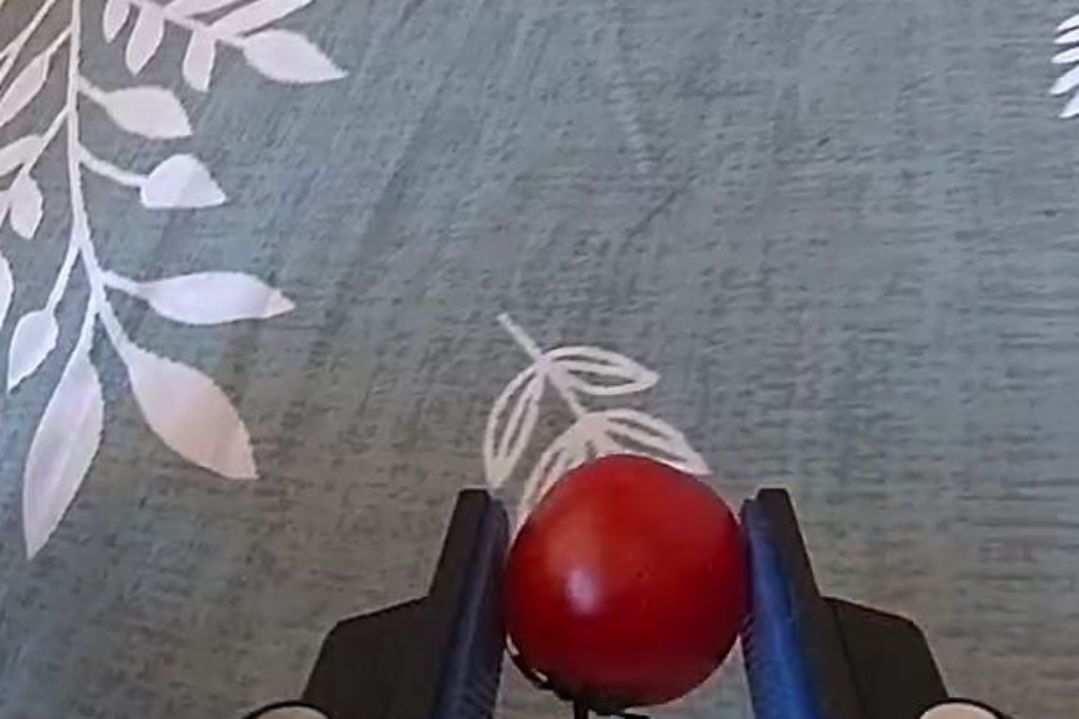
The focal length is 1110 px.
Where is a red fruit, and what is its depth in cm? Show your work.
Location: (629, 561)
Edge pixels: (523, 666), (726, 507)
Size in the image = sqrt((726 - 523)**2 + (666 - 507)**2) = 258 px
Real size ~ 2.7 cm
Depth = focal length * real size / size in the image = 1110 * 2.7 / 258 = 11.6 cm
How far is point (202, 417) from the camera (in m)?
0.214
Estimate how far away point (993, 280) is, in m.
0.202
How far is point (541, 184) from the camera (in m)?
0.242
